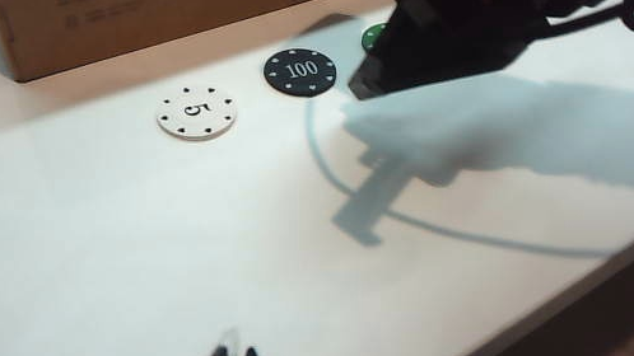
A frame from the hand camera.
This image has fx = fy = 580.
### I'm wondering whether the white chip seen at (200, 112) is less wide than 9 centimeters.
yes

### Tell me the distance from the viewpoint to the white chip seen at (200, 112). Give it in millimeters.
277

